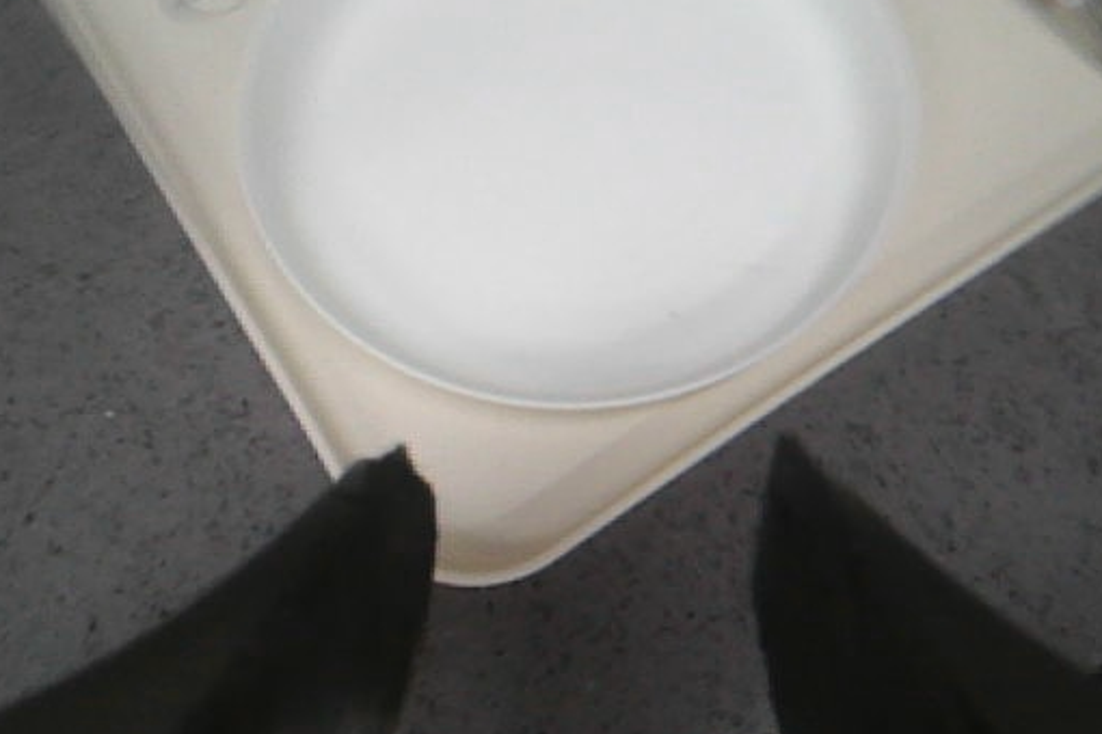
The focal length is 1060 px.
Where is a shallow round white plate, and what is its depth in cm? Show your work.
Location: (582, 96)
Edge pixels: (243, 120), (915, 120)
Span in pixels = 915 - 243 = 672 px
Physical span: about 18.6 cm
Distance = focal length * physical span / span in pixels = 1060 * 18.6 / 672 = 29.3 cm
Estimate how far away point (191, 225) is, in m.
0.29
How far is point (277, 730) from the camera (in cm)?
8.1
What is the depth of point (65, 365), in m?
0.28
